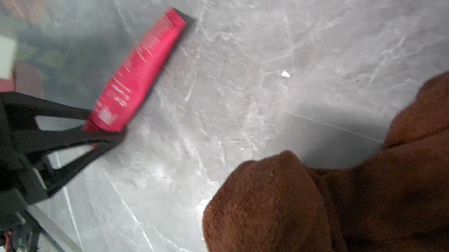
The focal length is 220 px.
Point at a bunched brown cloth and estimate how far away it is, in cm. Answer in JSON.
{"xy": [380, 195], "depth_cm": 10.6}
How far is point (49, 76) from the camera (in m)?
0.328
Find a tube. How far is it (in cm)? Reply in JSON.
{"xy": [138, 73], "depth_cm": 19.7}
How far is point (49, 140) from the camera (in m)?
0.184
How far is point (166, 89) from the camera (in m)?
0.210
